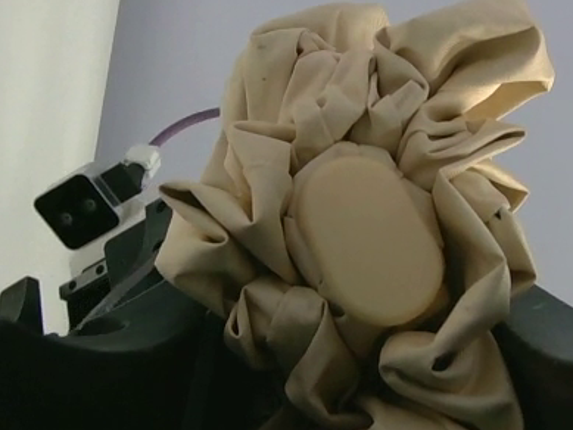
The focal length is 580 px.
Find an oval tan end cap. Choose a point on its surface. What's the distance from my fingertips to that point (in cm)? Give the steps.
Where the fingertips would meet: pixel (353, 222), depth ≈ 14.9 cm
Oval tan end cap: pixel (376, 254), depth ≈ 8.4 cm
Ahead = object depth - fingertip depth = 8.4 - 14.9 = -6.5 cm
Right of the fingertips ≈ 0.3 cm
Down from the fingertips ≈ -0.4 cm
Distance = sqrt(ahead^2 + right^2 + down^2) = sqrt((-6.5)^2 + 0.3^2 + (-0.4)^2) = 6.5 cm
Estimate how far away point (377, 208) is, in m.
0.086
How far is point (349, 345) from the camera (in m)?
0.083
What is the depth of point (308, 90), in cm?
9.7
